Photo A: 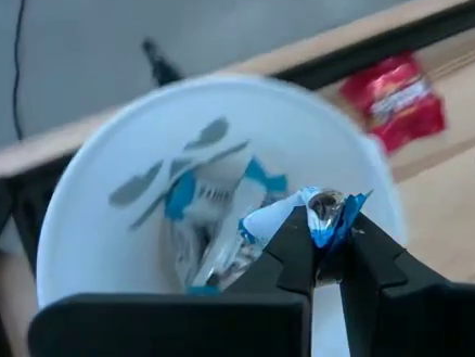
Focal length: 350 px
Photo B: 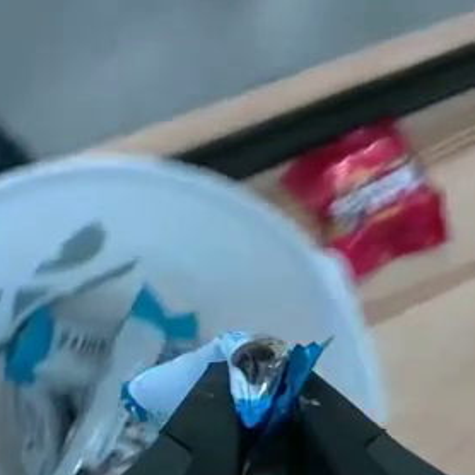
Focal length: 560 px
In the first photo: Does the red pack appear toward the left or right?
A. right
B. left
A.

